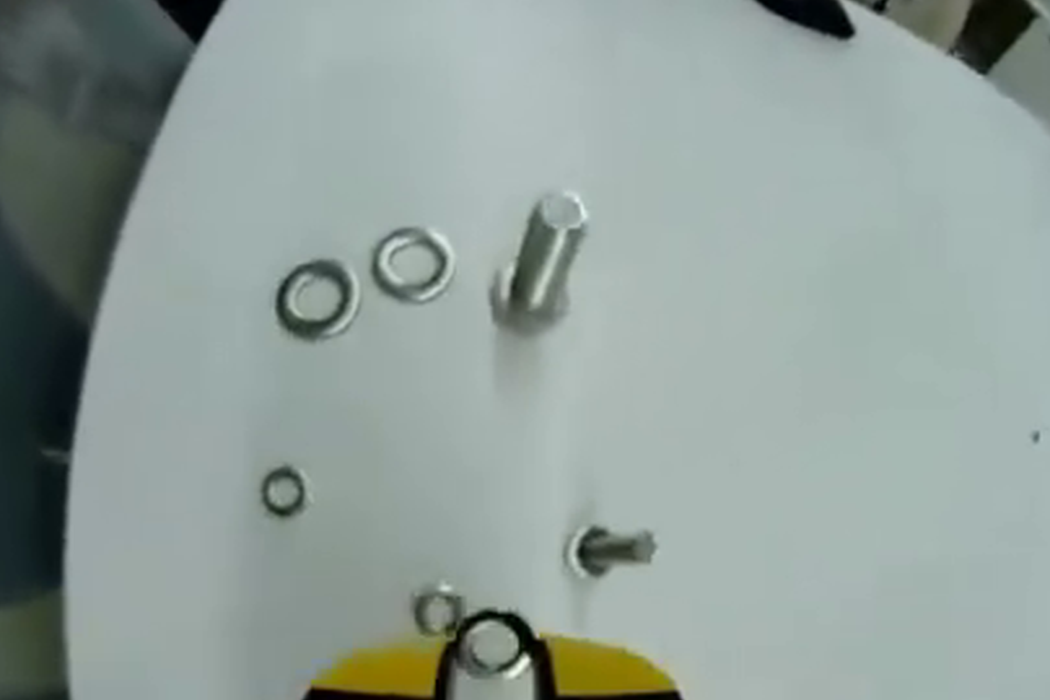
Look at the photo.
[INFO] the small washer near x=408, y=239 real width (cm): 3.4
